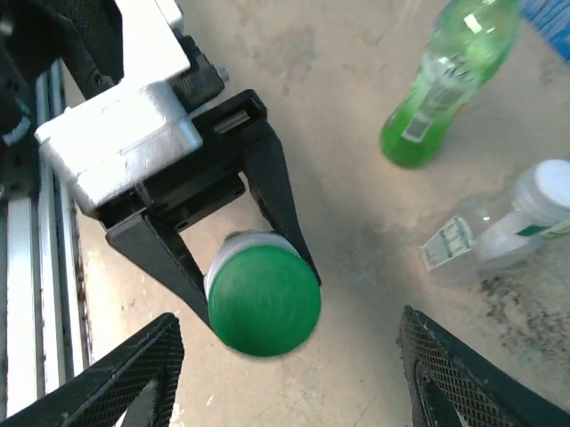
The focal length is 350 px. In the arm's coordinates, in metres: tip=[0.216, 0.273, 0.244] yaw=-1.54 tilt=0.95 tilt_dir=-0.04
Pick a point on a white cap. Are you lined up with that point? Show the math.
White cap: at (543, 187)
Spot straight below the gripper: (284, 340)
Error right in the picture ≈ 0.172 m
Error up in the picture ≈ 0.100 m
Picture right, in the arm's axes = (cos(yaw), sin(yaw)) = (cos(-1.54), sin(-1.54)) = (0.031, -1.000)
Picture up, in the arm's axes = (-sin(yaw), cos(yaw)) = (1.000, 0.031)
Move = error right · picture right + error up · picture up = 0.172 · (0.031, -1.000) + 0.100 · (1.000, 0.031) = (0.105, -0.169) m
Goal = tip + move = (0.216, 0.273) + (0.105, -0.169) = (0.321, 0.104) m
Distance to move = √(0.105² + (-0.169)²) = 0.199 m
Lined up (within 0.02 m)? 0.199 ≥ 0.02, so no
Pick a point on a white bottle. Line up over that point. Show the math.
White bottle: at (493, 229)
Spot straight below the gripper: (284, 340)
Error right in the picture ≈ 0.171 m
Error up in the picture ≈ 0.094 m
Picture right, in the arm's axes = (cos(yaw), sin(yaw)) = (cos(-1.54), sin(-1.54)) = (0.031, -1.000)
Picture up, in the arm's axes = (-sin(yaw), cos(yaw)) = (1.000, 0.031)
Move = error right · picture right + error up · picture up = 0.171 · (0.031, -1.000) + 0.094 · (1.000, 0.031) = (0.099, -0.168) m
Goal = tip + move = (0.216, 0.273) + (0.099, -0.168) = (0.315, 0.105) m
Distance to move = √(0.099² + (-0.168)²) = 0.195 m
Already lined up (within 0.02 m)? 0.195 ≥ 0.02, so no
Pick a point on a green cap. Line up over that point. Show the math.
Green cap: at (264, 300)
Spot straight below the gripper: (284, 340)
Error right in the picture ≈ -0.008 m
Error up in the picture ≈ 0.012 m
Picture right, in the arm's axes = (cos(yaw), sin(yaw)) = (cos(-1.54), sin(-1.54)) = (0.031, -1.000)
Picture up, in the arm's axes = (-sin(yaw), cos(yaw)) = (1.000, 0.031)
Move = error right · picture right + error up · picture up = -0.008 · (0.031, -1.000) + 0.012 · (1.000, 0.031) = (0.012, 0.008) m
Goal = tip + move = (0.216, 0.273) + (0.012, 0.008) = (0.228, 0.281) m
Distance to move = √(0.012² + 0.008²) = 0.014 m
Already lined up (within 0.02 m)? 0.014 < 0.02, so yes
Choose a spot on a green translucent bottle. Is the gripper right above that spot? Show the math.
Green translucent bottle: at (476, 31)
Spot straight below the gripper: (284, 340)
Error right in the picture ≈ 0.150 m
Error up in the picture ≈ 0.228 m
Picture right, in the arm's axes = (cos(yaw), sin(yaw)) = (cos(-1.54), sin(-1.54)) = (0.031, -1.000)
Picture up, in the arm's axes = (-sin(yaw), cos(yaw)) = (1.000, 0.031)
Move = error right · picture right + error up · picture up = 0.150 · (0.031, -1.000) + 0.228 · (1.000, 0.031) = (0.233, -0.143) m
Goal = tip + move = (0.216, 0.273) + (0.233, -0.143) = (0.449, 0.130) m
Distance to move = √(0.233² + (-0.143)²) = 0.273 m
Lined up (within 0.02 m)? 0.273 ≥ 0.02, so no
